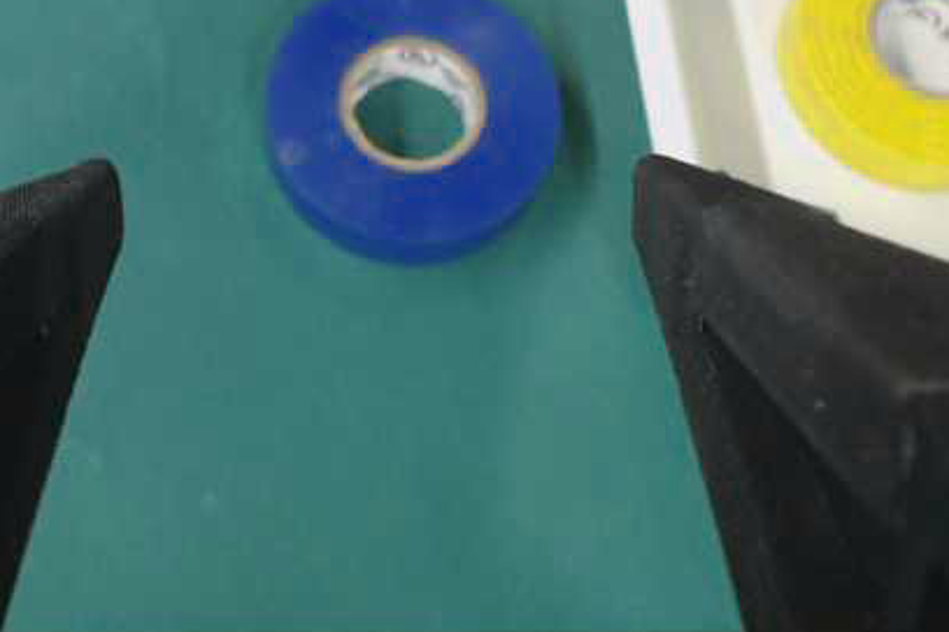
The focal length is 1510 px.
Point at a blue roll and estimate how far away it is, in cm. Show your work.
Pixel: (422, 29)
Edge pixels: (268, 119), (559, 119)
Span in pixels = 559 - 268 = 291 px
Physical span: about 7.2 cm
Depth = focal length * physical span / span in pixels = 1510 * 7.2 / 291 = 37.4 cm
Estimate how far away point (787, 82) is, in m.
0.403
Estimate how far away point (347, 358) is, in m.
0.367
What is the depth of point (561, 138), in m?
0.396
